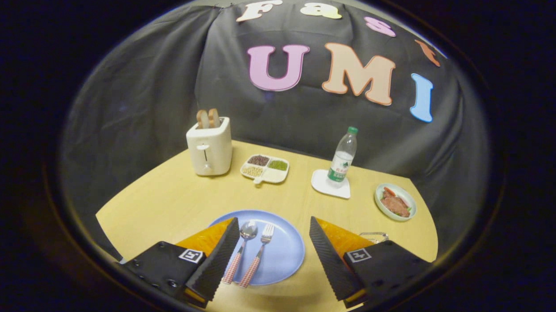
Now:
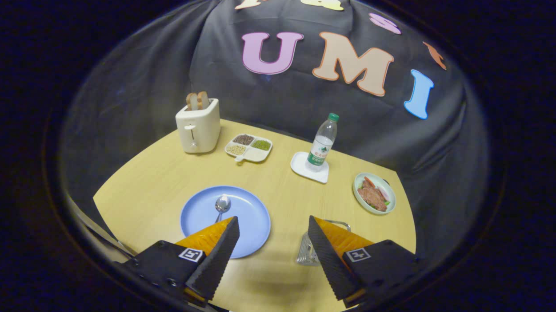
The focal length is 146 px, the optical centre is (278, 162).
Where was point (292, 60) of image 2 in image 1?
[300, 74]
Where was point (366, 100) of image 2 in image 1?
[374, 111]
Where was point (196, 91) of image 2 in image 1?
[206, 108]
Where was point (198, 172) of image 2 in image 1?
[214, 195]
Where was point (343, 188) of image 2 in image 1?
[365, 201]
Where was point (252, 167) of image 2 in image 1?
[272, 189]
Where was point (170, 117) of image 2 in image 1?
[177, 137]
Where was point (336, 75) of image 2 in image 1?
[345, 88]
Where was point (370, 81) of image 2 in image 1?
[376, 91]
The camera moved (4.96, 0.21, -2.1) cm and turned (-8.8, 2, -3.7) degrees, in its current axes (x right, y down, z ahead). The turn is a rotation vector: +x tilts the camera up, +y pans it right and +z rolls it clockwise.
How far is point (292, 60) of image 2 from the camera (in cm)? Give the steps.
In image 1: (300, 74)
Lens distortion: too large to triangulate
Depth ~ 49.5 cm
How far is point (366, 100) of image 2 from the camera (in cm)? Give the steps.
In image 1: (374, 111)
Lens distortion: too large to triangulate
Depth ~ 51.0 cm
